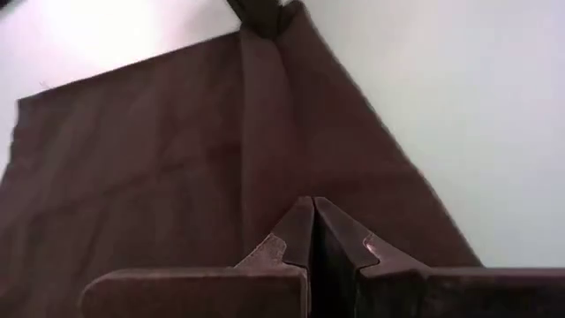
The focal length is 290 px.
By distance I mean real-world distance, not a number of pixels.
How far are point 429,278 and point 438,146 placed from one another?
0.135 metres

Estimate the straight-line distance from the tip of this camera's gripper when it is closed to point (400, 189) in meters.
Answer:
0.052

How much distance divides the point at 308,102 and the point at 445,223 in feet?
0.313

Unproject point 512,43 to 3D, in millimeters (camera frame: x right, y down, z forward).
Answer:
(145, -74, 180)

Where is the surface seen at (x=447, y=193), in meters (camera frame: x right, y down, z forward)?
(0.078, 0.016, 0.137)

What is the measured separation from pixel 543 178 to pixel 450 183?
4.0cm

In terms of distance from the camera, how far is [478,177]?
0.138m

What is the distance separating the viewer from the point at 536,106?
6.02 inches

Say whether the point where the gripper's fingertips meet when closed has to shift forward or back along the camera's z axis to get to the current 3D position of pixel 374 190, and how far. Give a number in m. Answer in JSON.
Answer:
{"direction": "forward", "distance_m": 0.027}

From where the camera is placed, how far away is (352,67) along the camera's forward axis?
19.6cm

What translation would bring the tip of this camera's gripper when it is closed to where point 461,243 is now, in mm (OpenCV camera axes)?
(66, 17, 12)

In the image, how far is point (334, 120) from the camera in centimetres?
16.1

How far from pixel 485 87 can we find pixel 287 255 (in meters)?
0.169

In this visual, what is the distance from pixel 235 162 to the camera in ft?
0.546

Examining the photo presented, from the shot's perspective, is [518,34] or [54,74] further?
[54,74]

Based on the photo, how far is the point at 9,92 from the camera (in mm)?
266

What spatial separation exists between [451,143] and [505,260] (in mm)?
61

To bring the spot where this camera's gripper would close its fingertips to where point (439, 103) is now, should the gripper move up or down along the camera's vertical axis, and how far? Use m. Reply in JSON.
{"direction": "up", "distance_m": 0.052}

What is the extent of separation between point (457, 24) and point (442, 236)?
0.160 metres

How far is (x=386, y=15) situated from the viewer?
0.723ft

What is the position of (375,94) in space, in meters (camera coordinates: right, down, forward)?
(0.057, -0.042, 0.180)

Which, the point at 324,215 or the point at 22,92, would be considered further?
the point at 22,92

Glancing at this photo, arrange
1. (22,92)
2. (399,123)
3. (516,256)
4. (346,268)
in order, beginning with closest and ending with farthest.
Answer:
1. (346,268)
2. (516,256)
3. (399,123)
4. (22,92)

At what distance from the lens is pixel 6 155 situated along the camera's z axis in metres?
0.216

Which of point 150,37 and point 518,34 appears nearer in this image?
point 518,34

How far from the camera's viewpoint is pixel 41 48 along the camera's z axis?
0.994ft

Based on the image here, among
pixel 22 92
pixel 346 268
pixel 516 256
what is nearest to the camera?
pixel 346 268
